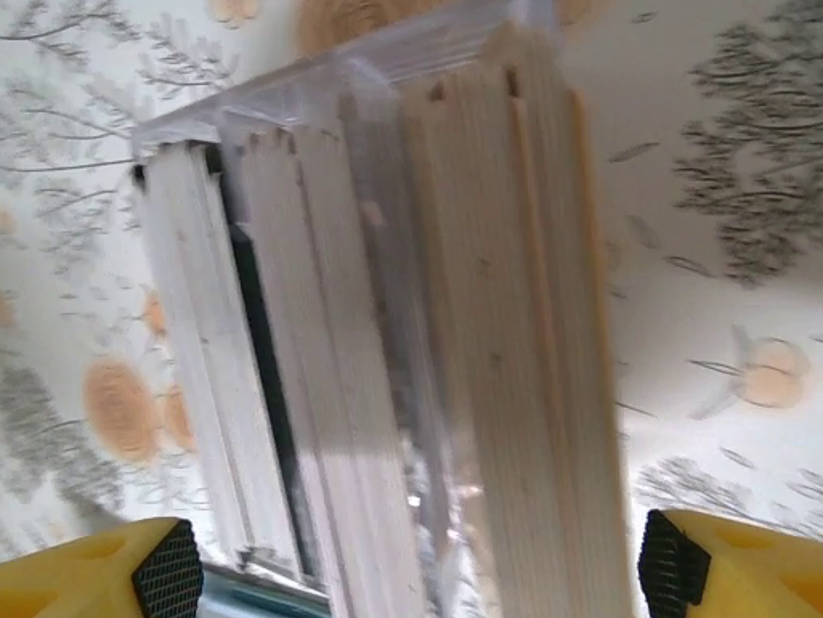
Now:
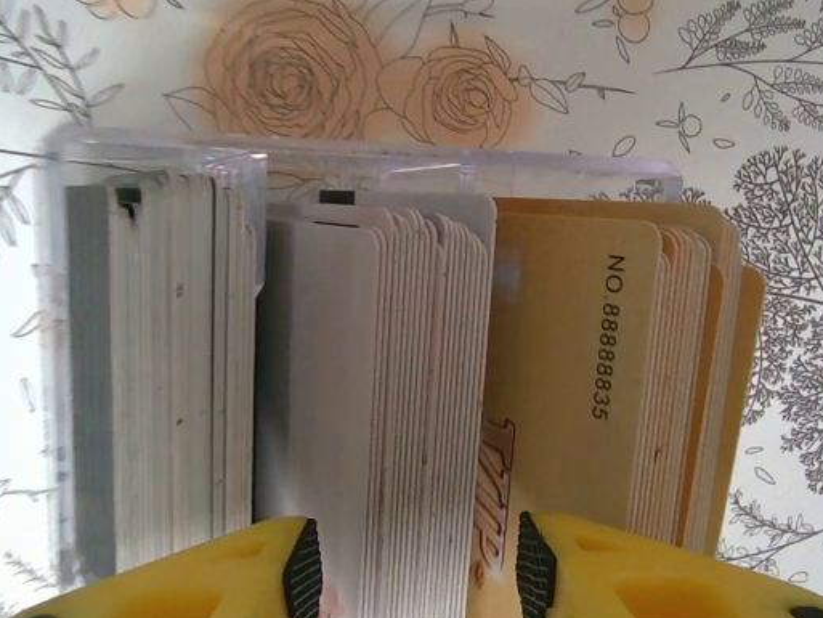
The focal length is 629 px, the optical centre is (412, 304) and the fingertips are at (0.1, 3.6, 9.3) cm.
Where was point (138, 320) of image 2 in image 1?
[163, 263]
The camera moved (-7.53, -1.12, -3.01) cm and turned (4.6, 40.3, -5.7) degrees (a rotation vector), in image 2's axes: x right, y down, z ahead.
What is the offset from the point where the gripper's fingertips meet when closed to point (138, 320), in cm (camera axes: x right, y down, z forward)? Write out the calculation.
Same point in image 1: (163, 263)
Lens distortion: small
With the camera's turn undone = (163, 263) rotated by (-4.6, -40.3, 5.7) degrees = (-746, 216)
Shift in x = -746 - 138 = -884 px
Pixels from centre = -746 - 412 = -1158 px
Depth = (focal length * move right - pixels from centre * move ahead) / shift = (629 * (-7.53) - (-1158) * (-3.01)) / (-884) = (-4736.37 - 3485.58) / (-884) = -8221.95 / (-884) = 9.3 cm
Right of the camera = (x - centre x) * depth / focal length = (138 - 412) * 9.3 / 629 = -4.1 cm
Down from the camera = (y - centre y) * depth / focal length = (320 - 304) * 9.3 / 629 = 0.2 cm
From the fingertips = (right, down, depth) - fingertips = (-4.1, 0.2, 9.3) - (0.1, 3.6, 9.3) = (-4.2, -3.4, 0.0) cm
Is that point where the fingertips would close? no
